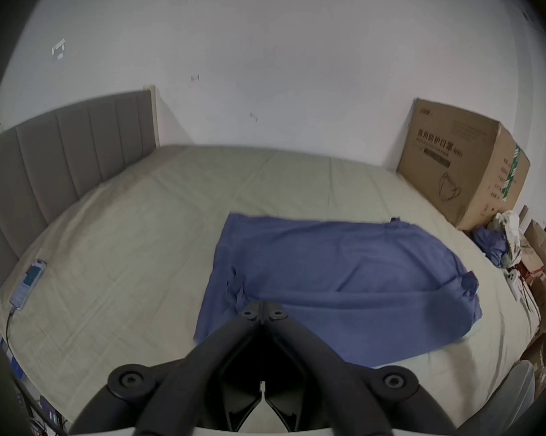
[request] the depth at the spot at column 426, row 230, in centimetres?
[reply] ~51.2 centimetres.
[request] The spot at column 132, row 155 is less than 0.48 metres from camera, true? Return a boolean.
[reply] False
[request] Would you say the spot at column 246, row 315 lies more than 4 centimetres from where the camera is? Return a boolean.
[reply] True
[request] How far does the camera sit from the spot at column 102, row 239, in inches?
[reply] ~13.1 inches.
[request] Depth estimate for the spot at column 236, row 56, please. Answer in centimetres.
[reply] ~73.7 centimetres.
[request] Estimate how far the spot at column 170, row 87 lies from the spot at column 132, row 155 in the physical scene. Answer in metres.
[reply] ~0.443 metres.
